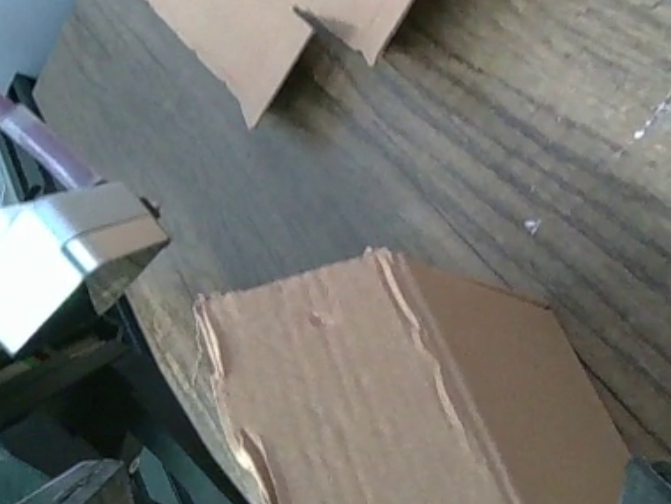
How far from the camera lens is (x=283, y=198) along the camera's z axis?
1.139 ft

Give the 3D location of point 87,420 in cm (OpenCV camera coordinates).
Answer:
(-8.3, 5.6, 23.4)

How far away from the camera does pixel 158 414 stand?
0.23 metres

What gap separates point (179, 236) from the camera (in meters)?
0.41

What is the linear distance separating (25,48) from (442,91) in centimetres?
51.4

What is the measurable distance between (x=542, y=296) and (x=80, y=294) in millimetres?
149

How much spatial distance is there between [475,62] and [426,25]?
36mm

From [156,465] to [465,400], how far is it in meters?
0.27

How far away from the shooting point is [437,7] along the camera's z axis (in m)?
0.30

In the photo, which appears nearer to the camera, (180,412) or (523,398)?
(523,398)

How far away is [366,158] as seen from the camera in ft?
1.02

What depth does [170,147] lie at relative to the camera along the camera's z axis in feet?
1.42

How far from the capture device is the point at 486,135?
26.6 centimetres

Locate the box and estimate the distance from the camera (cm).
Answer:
(421, 483), 13.5 cm

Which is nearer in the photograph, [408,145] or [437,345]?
[437,345]

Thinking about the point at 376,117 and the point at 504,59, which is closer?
the point at 504,59

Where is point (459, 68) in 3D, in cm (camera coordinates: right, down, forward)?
(5.1, -7.6, 28.2)

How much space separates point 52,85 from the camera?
0.59 meters
